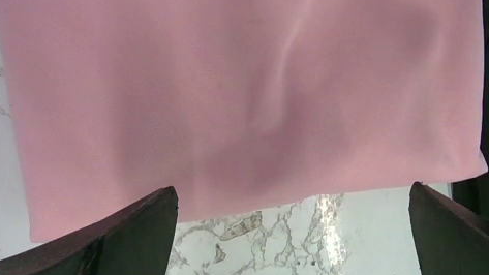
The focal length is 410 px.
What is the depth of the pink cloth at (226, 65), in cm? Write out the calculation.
Real size ≈ 23.6 cm
Endpoints: (6, 68), (482, 62)
Apparent size = sqrt((482 - 6)^2 + (68 - 62)^2) = 476 px
Distance from the camera = focal length * real size / apparent size = 410 * 23.6 / 476 = 20.3 cm
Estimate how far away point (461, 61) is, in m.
0.21
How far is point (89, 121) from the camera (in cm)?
19.2
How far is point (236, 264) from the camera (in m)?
0.23
